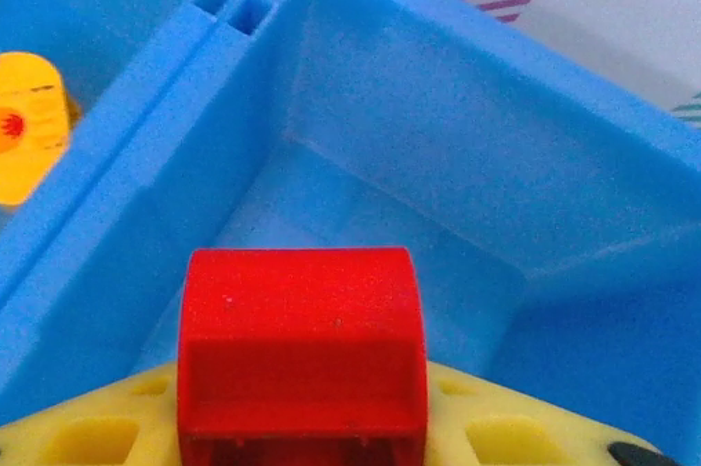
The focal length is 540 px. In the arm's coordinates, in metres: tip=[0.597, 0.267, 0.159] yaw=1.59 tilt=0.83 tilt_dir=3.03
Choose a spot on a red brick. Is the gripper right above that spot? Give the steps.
Red brick: pixel (302, 364)
Going straight down, the gripper lands at: (301, 390)
Error right in the image ≈ -0.004 m
Error up in the image ≈ 0.003 m
Image right, in the arm's axes = (cos(yaw), sin(yaw)) = (cos(1.59), sin(1.59)) = (-0.019, 1.000)
Image up, in the arm's axes = (-sin(yaw), cos(yaw)) = (-1.000, -0.019)
Move = error right × image right + error up × image up = -0.004 × (-0.019, 1.000) + 0.003 × (-1.000, -0.019) = (-0.003, -0.004) m
Target = tip + move = (0.597, 0.267) + (-0.003, -0.004) = (0.594, 0.263) m
Distance to move = √((-0.003)² + (-0.004)²) = 0.005 m
Lined up (within 0.02 m)? 0.005 < 0.02, so yes
